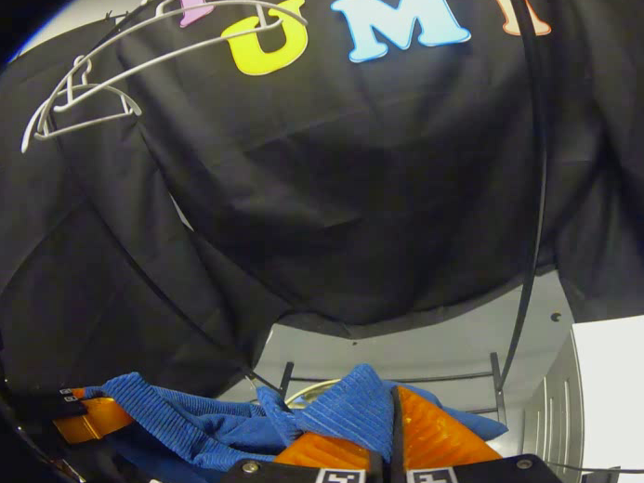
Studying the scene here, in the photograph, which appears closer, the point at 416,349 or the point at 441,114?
the point at 441,114

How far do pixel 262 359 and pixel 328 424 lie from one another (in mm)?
1203

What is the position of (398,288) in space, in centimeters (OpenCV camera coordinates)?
(27.0, 19.1, 102.5)

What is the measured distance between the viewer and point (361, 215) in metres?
0.863

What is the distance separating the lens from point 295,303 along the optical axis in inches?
44.62

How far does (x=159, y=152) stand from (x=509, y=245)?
126.8 cm

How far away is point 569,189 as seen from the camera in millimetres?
710

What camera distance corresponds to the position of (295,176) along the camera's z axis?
0.828 meters

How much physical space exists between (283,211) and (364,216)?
0.802ft

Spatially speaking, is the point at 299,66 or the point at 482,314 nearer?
the point at 299,66

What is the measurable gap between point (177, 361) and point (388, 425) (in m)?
1.077

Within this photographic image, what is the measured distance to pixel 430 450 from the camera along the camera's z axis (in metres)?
0.072

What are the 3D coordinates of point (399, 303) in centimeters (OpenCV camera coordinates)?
(28.9, 26.8, 108.0)

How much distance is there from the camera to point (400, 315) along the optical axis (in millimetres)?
1126

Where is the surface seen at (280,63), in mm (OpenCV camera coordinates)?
(-145, -548, 677)

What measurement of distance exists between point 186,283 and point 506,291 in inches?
47.29

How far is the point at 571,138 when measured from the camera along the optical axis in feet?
2.009

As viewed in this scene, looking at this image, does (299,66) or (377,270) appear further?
(377,270)

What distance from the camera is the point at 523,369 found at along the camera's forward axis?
71.5cm

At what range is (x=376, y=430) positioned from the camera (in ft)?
0.296

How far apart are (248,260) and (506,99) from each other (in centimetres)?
100.4
